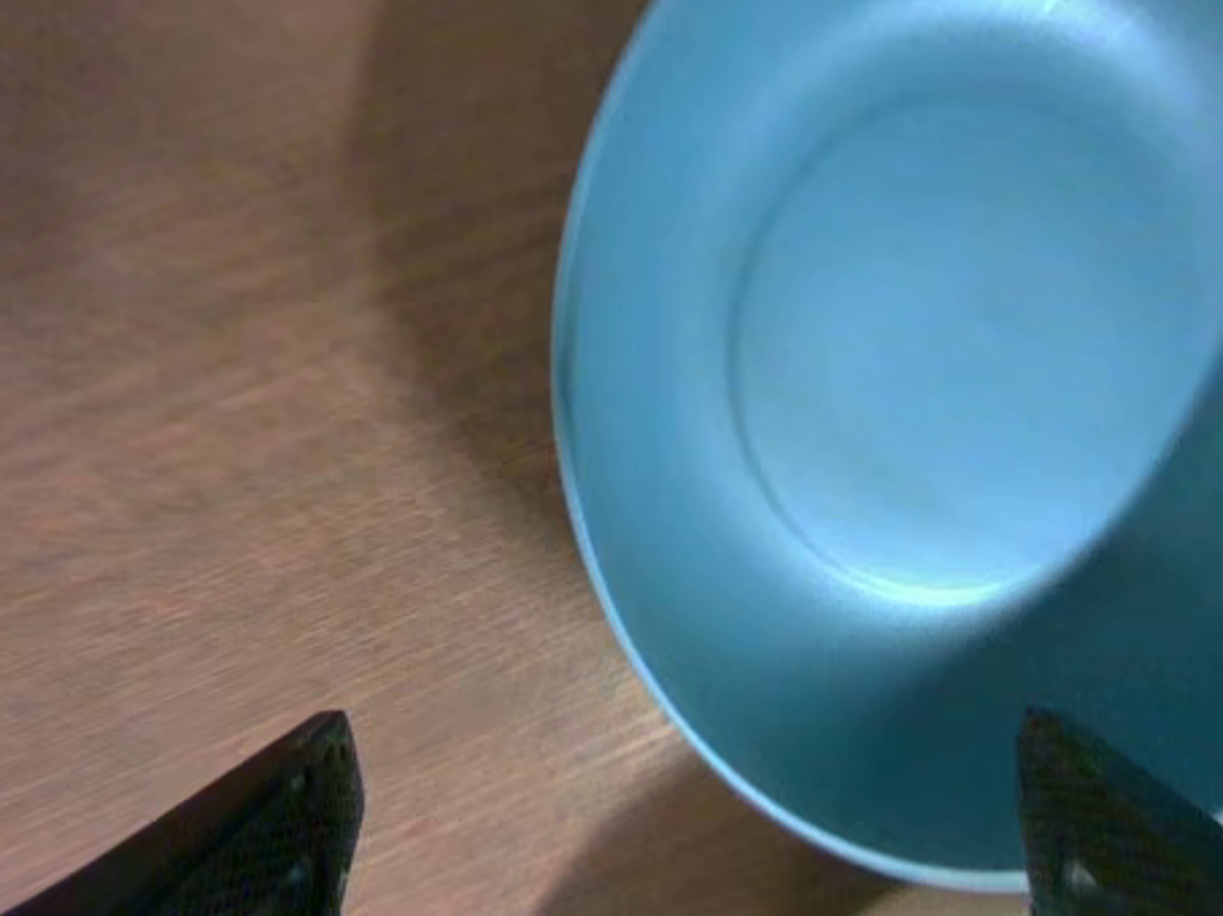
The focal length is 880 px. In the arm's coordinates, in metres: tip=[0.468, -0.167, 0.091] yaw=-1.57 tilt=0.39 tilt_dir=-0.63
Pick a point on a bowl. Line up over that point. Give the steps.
Bowl: pixel (1043, 293)
Where the gripper would land: (599, 628)
Offset right in the image ≈ 0.112 m
Offset up in the image ≈ 0.057 m
Image right, in the arm's axes = (cos(yaw), sin(yaw)) = (cos(-1.57), sin(-1.57)) = (0.001, -1.000)
Image up, in the arm's axes = (-sin(yaw), cos(yaw)) = (1.000, 0.001)
Move = offset right × image right + offset up × image up = 0.112 × (0.001, -1.000) + 0.057 × (1.000, 0.001) = (0.057, -0.112) m
Goal = tip + move = (0.468, -0.167) + (0.057, -0.112) = (0.525, -0.279) m
Distance to move = √(0.057² + (-0.112)²) = 0.126 m
Lined up already (within 0.02 m)? 0.126 ≥ 0.02, so no
